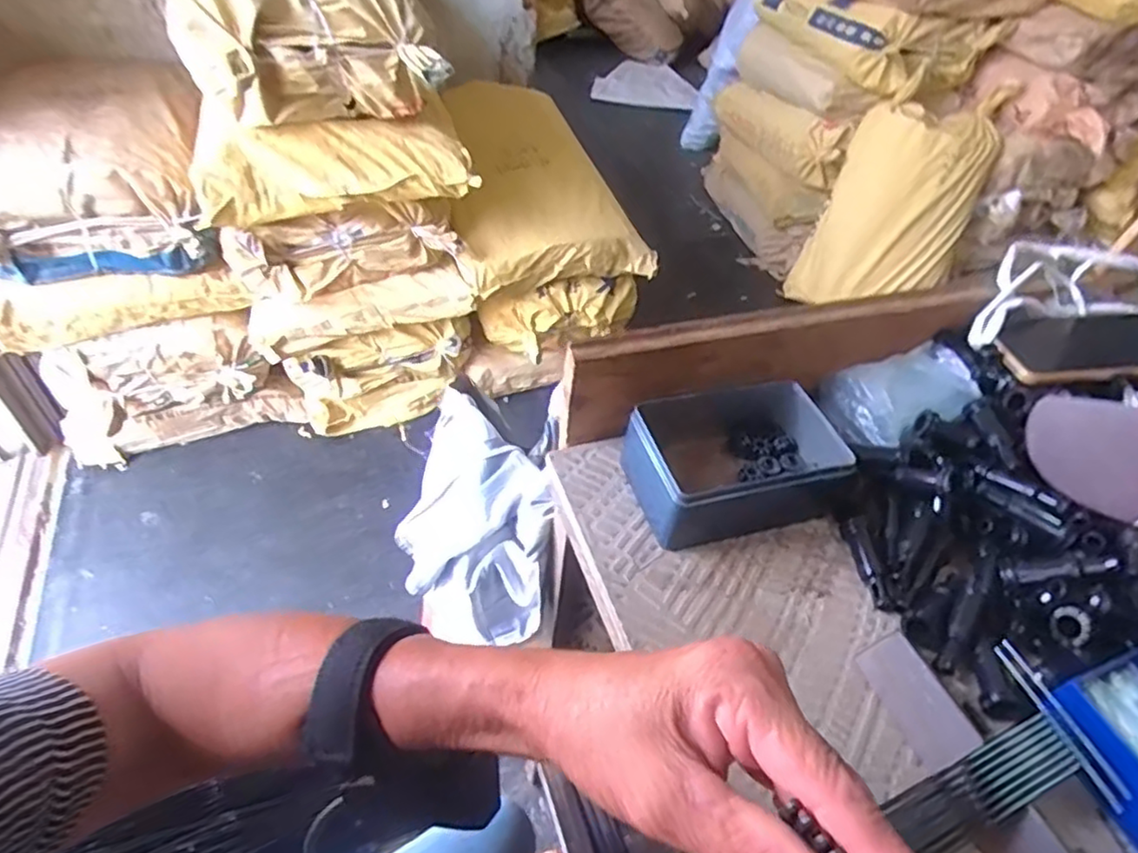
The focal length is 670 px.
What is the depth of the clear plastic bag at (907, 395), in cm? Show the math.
Edges: (833, 424), (963, 361)
Physical span ≈ 12.7 cm
Span in the image = √((963 − 833)² + (424 − 361)²) = 144 px
Distance from the camera = focal length × physical span / span in the image = 670 × 12.7 / 144 = 59.1 cm
